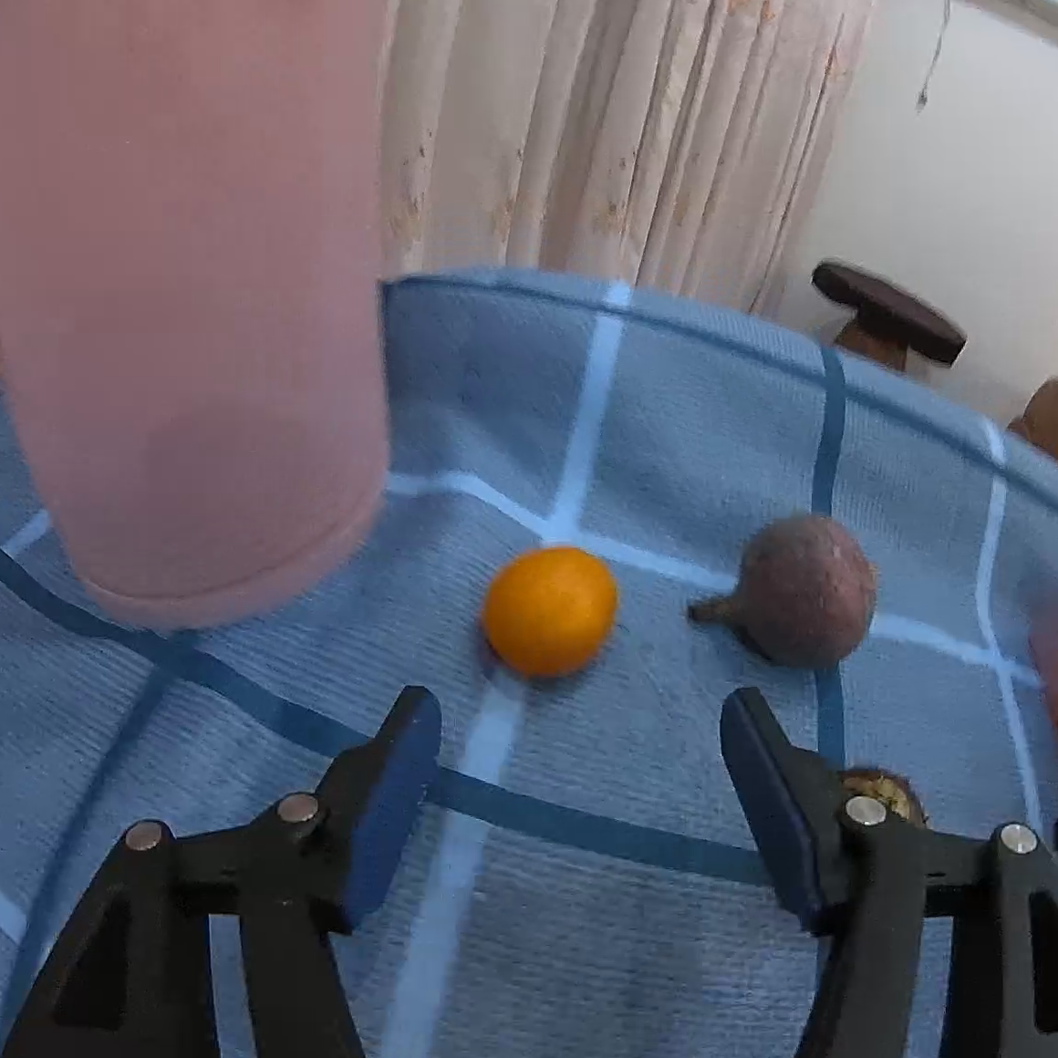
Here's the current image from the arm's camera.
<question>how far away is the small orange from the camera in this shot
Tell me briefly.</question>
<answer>146 mm.</answer>
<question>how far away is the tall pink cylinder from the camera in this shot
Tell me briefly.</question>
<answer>88 mm.</answer>
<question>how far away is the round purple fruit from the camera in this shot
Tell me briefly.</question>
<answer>155 mm.</answer>
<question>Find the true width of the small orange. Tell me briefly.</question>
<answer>Close to 36 mm.</answer>
